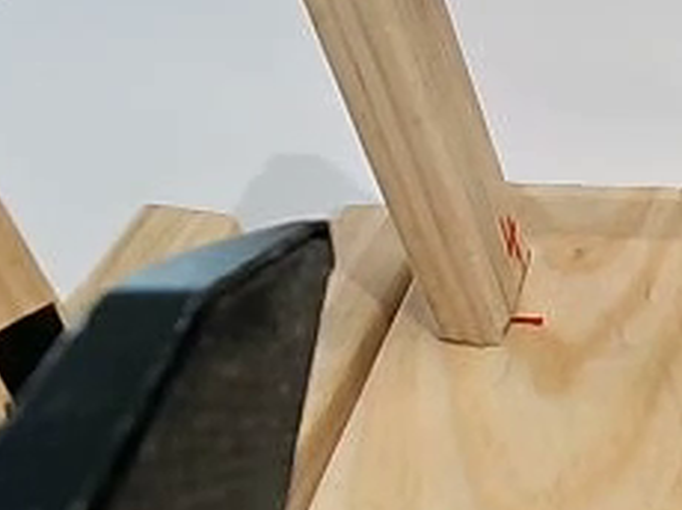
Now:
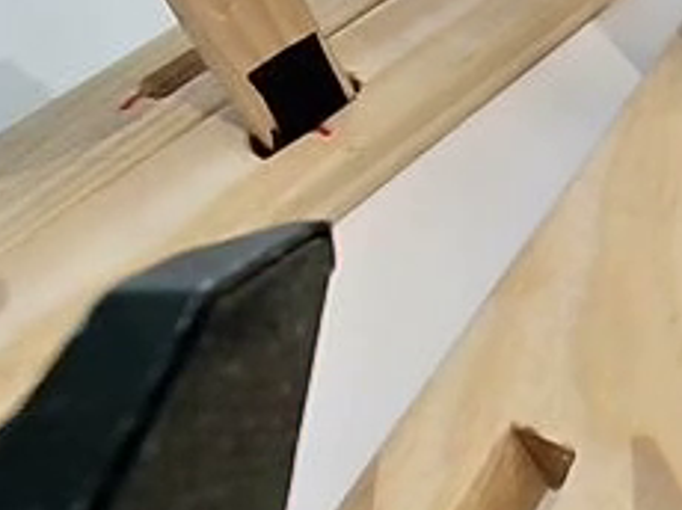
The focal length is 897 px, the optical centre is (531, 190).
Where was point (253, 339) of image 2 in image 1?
on the gripper
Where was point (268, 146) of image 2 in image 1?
out of view
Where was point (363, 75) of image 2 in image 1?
hidden
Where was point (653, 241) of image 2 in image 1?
out of view
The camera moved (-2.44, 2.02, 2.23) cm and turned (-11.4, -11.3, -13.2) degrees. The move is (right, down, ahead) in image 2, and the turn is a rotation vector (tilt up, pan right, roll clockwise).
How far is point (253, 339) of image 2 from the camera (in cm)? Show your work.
Match in image 1: it moves with the camera, so can't triangulate
Estimated depth ≈ 8.1 cm
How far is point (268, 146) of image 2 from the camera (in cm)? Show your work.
Match in image 1: out of view, so can't triangulate
Estimated depth ≈ 21.9 cm
